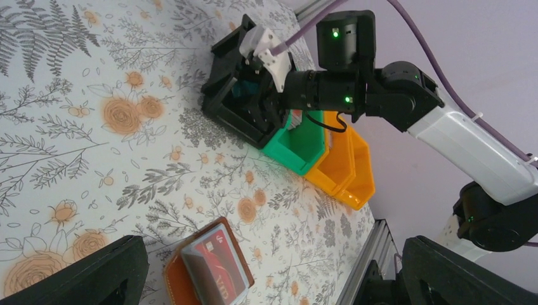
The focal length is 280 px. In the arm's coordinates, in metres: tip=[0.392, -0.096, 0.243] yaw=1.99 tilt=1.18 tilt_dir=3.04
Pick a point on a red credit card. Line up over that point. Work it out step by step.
Red credit card: at (214, 247)
Spot straight below the gripper: (61, 280)
Gap right in the image ≈ 0.150 m
Gap up in the image ≈ 0.045 m
Image right, in the arm's axes = (cos(yaw), sin(yaw)) = (cos(1.99), sin(1.99)) = (-0.407, 0.913)
Image up, in the arm's axes = (-sin(yaw), cos(yaw)) = (-0.913, -0.407)
Move = gap right × image right + gap up × image up = 0.150 × (-0.407, 0.913) + 0.045 × (-0.913, -0.407) = (-0.102, 0.119) m
Target = tip + move = (0.392, -0.096) + (-0.102, 0.119) = (0.290, 0.023) m
Distance to move = √((-0.102)² + 0.119²) = 0.157 m
Lined up to begin with (within 0.02 m)? 0.157 ≥ 0.02, so no
